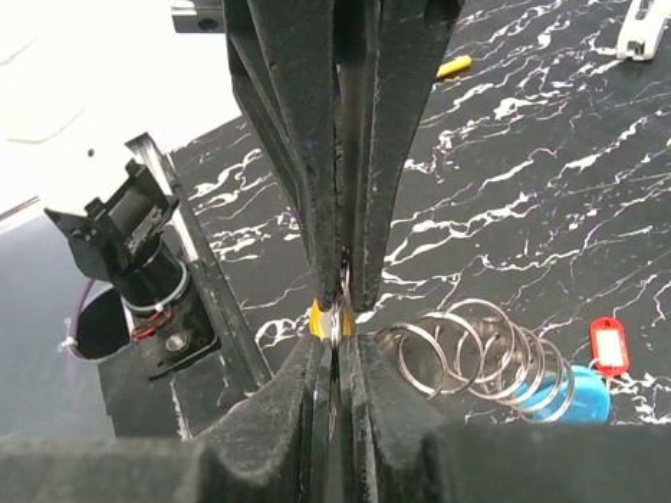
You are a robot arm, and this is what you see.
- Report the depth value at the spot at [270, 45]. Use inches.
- 4.6 in from the camera.
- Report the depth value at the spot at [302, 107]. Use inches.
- 4.9 in from the camera.
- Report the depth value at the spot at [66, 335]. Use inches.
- 22.3 in from the camera.
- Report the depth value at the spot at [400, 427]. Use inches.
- 3.2 in from the camera.
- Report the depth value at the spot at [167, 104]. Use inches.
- 30.9 in from the camera.
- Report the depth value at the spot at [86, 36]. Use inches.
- 27.5 in from the camera.
